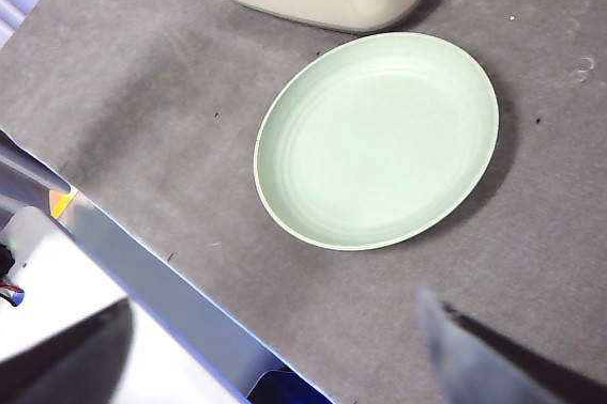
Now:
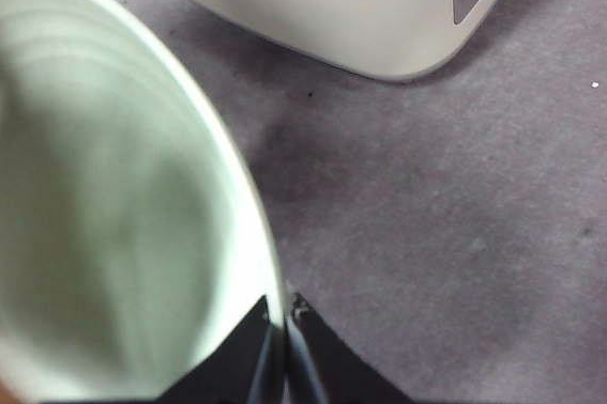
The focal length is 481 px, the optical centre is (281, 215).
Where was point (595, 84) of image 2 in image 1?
[512, 18]
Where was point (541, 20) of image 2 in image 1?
out of view
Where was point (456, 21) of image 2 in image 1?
out of view
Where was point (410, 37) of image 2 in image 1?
out of view
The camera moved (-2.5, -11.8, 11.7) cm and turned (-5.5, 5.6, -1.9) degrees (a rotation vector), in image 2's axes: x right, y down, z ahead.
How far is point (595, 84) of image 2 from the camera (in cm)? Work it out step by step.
Match in image 1: (512, 18)
Lens distortion: small
Corrected for the turn = (512, 18) rotated by (5.5, -5.6, 1.9) degrees = (472, -21)
Shift in x = 472 - 595 = -123 px
Pixels from centre = 472 - 281 = 191 px
Depth = (focal length × move right - pixels from centre × move ahead) / shift = (481 × (-2.5) - 191 × 11.7) / (-123) = (-1202.5 - 2234.7) / (-123) = -3437.2 / (-123) = 27.9 cm
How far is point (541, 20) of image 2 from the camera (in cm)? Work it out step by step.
Match in image 1: out of view, so can't triangulate
Estimated depth ≈ 30.1 cm
